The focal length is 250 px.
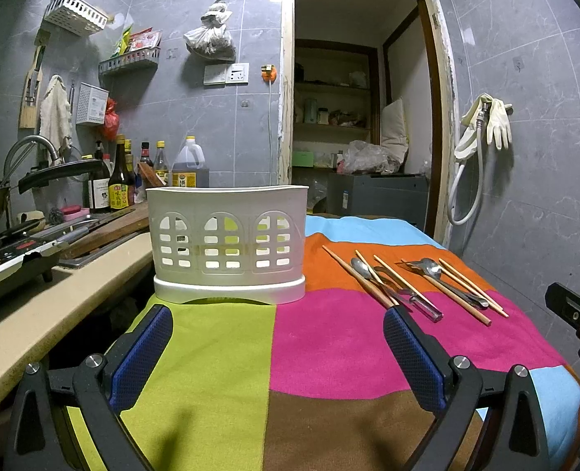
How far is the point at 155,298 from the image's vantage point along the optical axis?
274mm

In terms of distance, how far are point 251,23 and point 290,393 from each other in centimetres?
111.6

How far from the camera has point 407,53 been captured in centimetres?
133.0

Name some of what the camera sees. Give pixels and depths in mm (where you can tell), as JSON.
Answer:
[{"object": "spoon", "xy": [359, 267], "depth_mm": 366}, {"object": "white perforated utensil holder", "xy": [228, 240], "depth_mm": 255}, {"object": "counter", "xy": [47, 298]}]

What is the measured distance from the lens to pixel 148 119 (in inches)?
32.15

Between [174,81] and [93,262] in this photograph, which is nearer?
[93,262]

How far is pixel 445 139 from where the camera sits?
898 mm

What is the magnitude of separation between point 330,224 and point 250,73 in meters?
0.65

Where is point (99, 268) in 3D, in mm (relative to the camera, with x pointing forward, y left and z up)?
(308, 294, -52)

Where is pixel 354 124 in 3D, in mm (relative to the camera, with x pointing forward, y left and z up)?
(2050, -586, 978)

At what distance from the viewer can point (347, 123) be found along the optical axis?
205.0 cm

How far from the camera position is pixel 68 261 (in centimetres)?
30.6

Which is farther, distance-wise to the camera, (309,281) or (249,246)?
(309,281)

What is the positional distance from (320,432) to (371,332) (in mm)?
130

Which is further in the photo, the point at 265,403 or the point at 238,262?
the point at 238,262

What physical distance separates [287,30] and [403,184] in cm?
98.0

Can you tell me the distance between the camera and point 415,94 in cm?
135.6

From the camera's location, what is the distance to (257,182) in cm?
90.8
